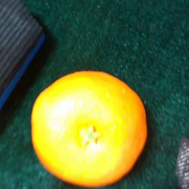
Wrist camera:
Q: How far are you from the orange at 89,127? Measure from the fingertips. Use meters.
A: Close to 0.018 m.
